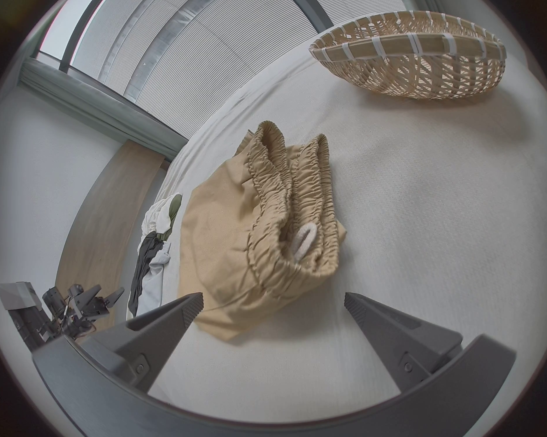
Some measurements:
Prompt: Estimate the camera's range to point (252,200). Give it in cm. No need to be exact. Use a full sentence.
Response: From the look of it, point (252,200) is 14 cm from the camera.

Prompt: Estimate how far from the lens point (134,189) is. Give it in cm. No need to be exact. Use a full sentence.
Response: From where the picture was taken, point (134,189) is about 84 cm away.

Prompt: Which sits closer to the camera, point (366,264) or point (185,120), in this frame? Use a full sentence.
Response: Comparing point (366,264) with point (185,120), the nearer to the camera is point (366,264).

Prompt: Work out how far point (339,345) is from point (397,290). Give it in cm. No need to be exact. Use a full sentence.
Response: The segment joining point (339,345) and point (397,290) has a length of 6 cm.

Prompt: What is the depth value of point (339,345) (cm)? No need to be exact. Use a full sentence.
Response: Relative to the camera, point (339,345) sits at a depth of 8 cm.

